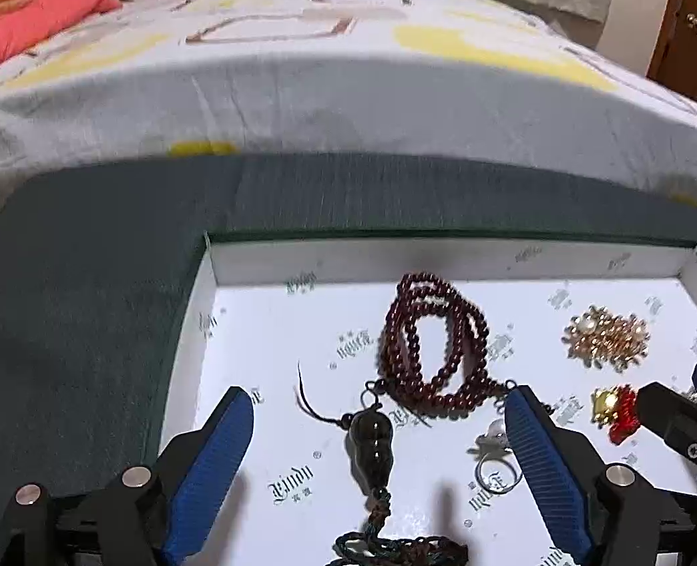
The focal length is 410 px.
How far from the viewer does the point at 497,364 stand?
0.602 ft

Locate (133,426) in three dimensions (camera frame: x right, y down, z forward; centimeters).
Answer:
(-9.5, 6.2, 15.5)

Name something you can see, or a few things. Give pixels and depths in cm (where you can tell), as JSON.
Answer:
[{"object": "dark gourd pendant", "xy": [370, 445], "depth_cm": 14.5}, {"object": "pearl ring", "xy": [492, 466]}, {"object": "bed", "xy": [278, 79], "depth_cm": 34.8}, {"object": "gold pearl brooch", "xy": [605, 334], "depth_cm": 18.8}, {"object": "dark red bead bracelet", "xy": [434, 345]}, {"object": "white-lined tray", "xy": [445, 259], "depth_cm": 21.2}]

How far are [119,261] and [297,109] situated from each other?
0.217 m

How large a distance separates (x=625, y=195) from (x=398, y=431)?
35.3 cm

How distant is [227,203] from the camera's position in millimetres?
297

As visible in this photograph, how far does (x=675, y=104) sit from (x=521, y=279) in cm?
47.7

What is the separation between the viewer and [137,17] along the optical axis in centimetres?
71.2

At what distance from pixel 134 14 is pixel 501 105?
99.0 centimetres

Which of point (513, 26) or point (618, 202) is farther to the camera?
point (513, 26)

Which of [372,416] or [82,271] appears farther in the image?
[82,271]

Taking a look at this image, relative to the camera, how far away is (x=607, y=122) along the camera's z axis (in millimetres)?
342

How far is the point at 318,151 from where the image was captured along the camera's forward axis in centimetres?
37.1

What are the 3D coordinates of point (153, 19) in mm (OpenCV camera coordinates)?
(-413, -537, 649)

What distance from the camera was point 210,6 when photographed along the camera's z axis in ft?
2.344

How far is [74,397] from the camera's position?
0.160 meters

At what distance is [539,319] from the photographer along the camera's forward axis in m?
0.204

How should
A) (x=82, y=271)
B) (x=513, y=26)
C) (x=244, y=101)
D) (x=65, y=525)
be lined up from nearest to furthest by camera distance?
(x=65, y=525) < (x=82, y=271) < (x=244, y=101) < (x=513, y=26)
